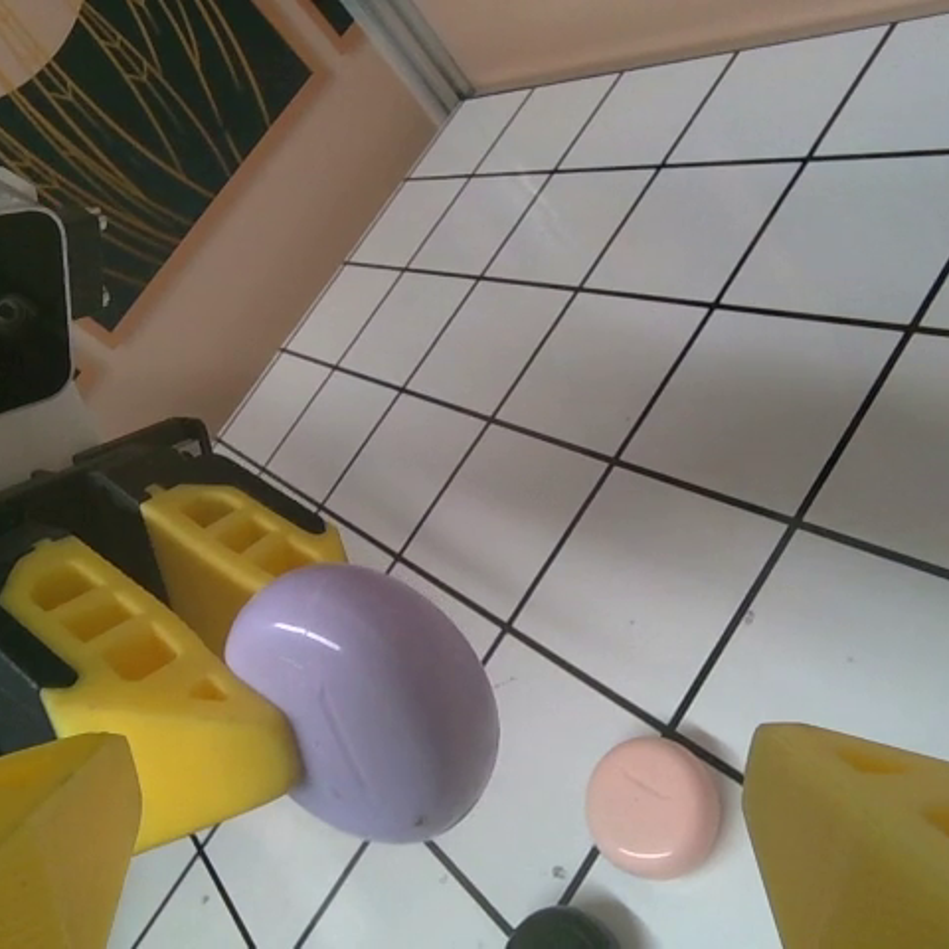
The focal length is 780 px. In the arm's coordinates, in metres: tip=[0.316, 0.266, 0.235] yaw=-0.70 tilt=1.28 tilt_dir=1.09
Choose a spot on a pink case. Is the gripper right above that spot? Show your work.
Pink case: pixel (657, 805)
Where the gripper would land: below the image
Gap right in the image ≈ -0.050 m
Gap up in the image ≈ 0.067 m
Image right, in the arm's axes = (cos(yaw), sin(yaw)) = (cos(-0.70), sin(-0.70)) = (0.765, -0.644)
Image up, in the arm's axes = (-sin(yaw), cos(yaw)) = (0.644, 0.765)
Move = gap right × image right + gap up × image up = -0.050 × (0.765, -0.644) + 0.067 × (0.644, 0.765) = (0.005, 0.083) m
Target = tip + move = (0.316, 0.266) + (0.005, 0.083) = (0.321, 0.349) m
Distance to move = √(0.005² + 0.083²) = 0.083 m
Lined up (within 0.02 m)? 0.083 ≥ 0.02, so no
